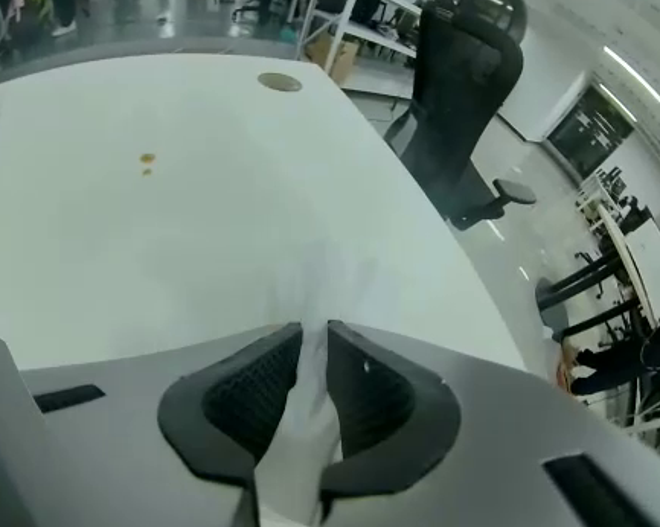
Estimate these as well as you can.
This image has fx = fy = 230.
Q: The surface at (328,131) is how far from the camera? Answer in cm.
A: 20.7cm
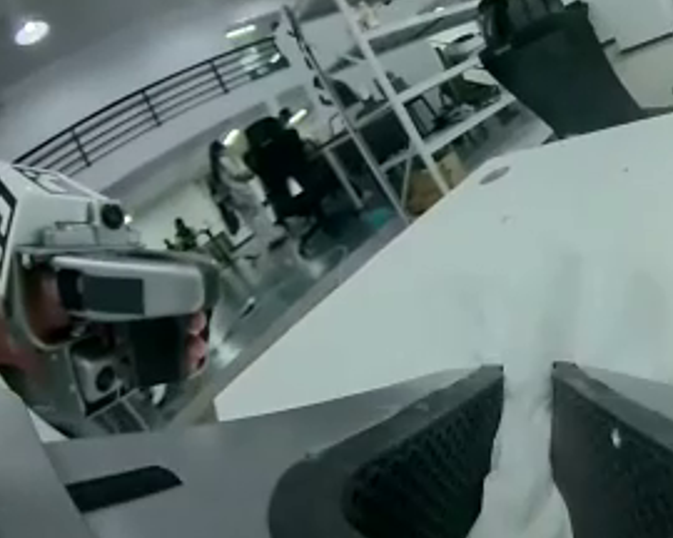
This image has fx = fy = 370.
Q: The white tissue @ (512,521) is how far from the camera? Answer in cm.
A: 15.4cm
